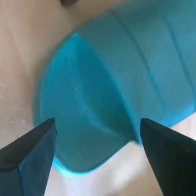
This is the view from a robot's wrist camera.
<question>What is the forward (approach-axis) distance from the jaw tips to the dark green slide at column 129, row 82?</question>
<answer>Roughly 4.4 cm.</answer>
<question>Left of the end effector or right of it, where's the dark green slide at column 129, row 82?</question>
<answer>Should be right.</answer>
